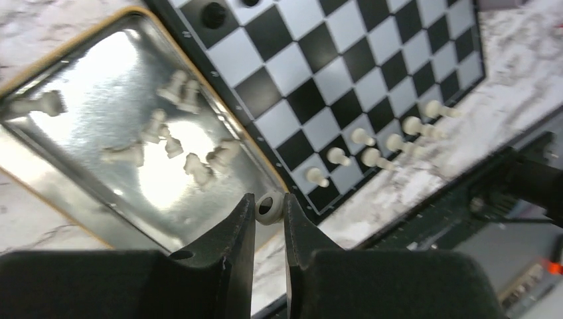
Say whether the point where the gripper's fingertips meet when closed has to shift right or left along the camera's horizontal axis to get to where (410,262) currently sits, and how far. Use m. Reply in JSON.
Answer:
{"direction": "right", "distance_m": 0.022}

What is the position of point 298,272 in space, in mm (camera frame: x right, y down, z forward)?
(2, 16, 43)

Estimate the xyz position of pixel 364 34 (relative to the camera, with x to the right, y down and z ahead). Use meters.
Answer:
(0.071, -0.112, 0.251)

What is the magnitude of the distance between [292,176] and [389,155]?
0.391 feet

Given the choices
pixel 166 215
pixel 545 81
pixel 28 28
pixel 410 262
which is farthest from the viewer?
pixel 545 81

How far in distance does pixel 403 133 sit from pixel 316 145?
111 millimetres

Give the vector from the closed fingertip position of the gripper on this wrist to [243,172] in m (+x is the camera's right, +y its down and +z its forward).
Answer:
(-0.030, -0.010, 0.115)

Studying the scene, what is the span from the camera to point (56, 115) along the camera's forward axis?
7.40 inches

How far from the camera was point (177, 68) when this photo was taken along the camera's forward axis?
0.692ft

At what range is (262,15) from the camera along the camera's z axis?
21.0 centimetres

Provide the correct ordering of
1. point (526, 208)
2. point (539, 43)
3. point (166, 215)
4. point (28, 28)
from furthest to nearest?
1. point (526, 208)
2. point (539, 43)
3. point (166, 215)
4. point (28, 28)

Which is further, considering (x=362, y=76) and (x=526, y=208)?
(x=526, y=208)

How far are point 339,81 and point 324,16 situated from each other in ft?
0.181

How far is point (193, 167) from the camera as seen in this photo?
0.777 feet

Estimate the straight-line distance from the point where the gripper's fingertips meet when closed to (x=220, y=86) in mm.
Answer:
109

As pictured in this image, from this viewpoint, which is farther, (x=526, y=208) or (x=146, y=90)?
(x=526, y=208)

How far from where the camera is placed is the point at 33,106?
0.179m

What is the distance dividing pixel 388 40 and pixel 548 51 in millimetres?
311

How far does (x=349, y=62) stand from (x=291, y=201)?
0.174 metres

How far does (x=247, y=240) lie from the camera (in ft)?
0.300

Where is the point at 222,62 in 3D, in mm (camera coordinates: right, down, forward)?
(-46, -74, 210)

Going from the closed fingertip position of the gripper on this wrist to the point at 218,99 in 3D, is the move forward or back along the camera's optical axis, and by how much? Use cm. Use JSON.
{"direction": "forward", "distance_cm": 6.1}

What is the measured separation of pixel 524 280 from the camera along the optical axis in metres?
0.654

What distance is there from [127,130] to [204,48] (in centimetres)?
8.3

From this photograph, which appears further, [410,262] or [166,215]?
[166,215]

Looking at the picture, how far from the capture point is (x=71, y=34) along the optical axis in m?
0.182

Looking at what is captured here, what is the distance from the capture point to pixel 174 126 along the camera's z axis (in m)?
0.225
